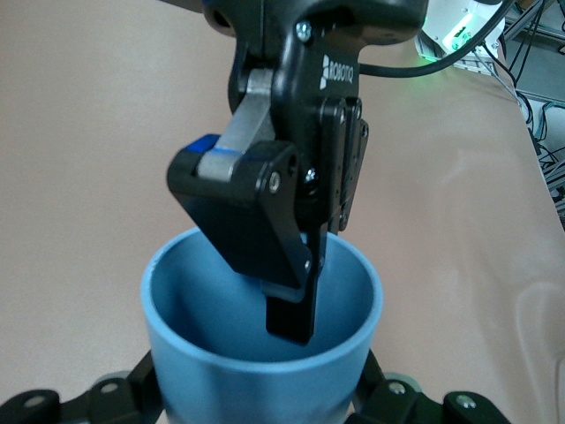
Q: Please determine how far apart the spot at pixel (219, 25) and the spot at pixel (123, 110) are.
(a) 277 millimeters
(b) 466 millimeters
(c) 782 millimeters
(d) 1313 millimeters
A: b
Q: Guess how far the spot at pixel (219, 25) is from the lens.
(a) 118 millimeters
(b) 166 millimeters
A: a
Q: How far into the scene is the spot at pixel (123, 110), counting from the camera?
(a) 890 millimeters
(b) 515 millimeters
(c) 299 millimeters
A: b
Q: If you stretched a string from the spot at pixel (452, 105) straight to the spot at pixel (395, 23), how long would it be?
(a) 718 millimeters
(b) 368 millimeters
(c) 1399 millimeters
A: a
Q: From the camera, how far is the spot at pixel (210, 358)?
(a) 85 millimeters
(b) 166 millimeters
(c) 325 millimeters
(d) 44 millimeters
A: a
Q: Measure how far the spot at pixel (210, 358) and the spot at pixel (267, 87) are from each other.
(a) 8 millimeters
(b) 17 millimeters
(c) 37 millimeters
(d) 77 millimeters
A: d
Q: Camera-to-spot at pixel (477, 353) range?
(a) 1422 millimeters
(b) 863 millimeters
(c) 523 millimeters
A: c
Q: camera to the spot at pixel (452, 105) distance pls
(a) 3340 millimeters
(b) 2012 millimeters
(c) 730 millimeters
(d) 1211 millimeters
A: c
